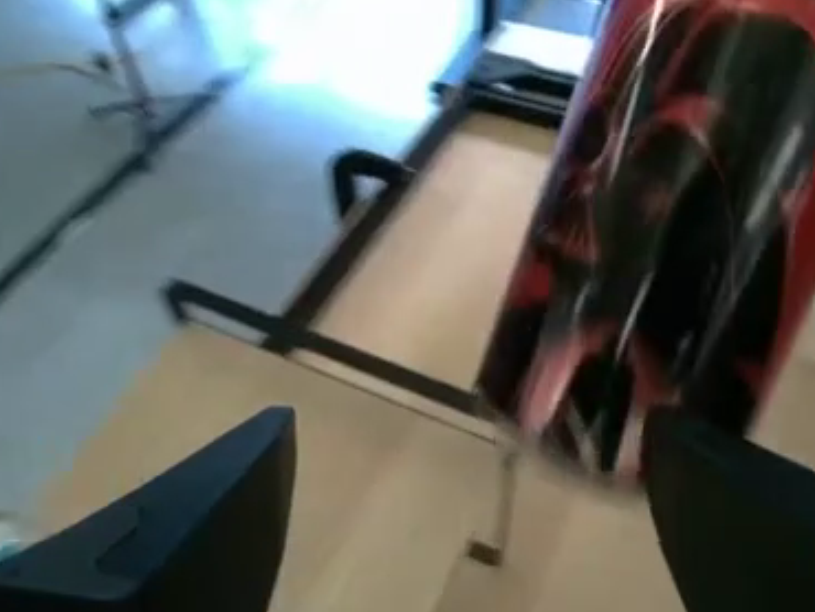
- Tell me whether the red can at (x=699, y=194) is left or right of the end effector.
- right
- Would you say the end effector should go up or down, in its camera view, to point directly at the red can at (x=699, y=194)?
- up
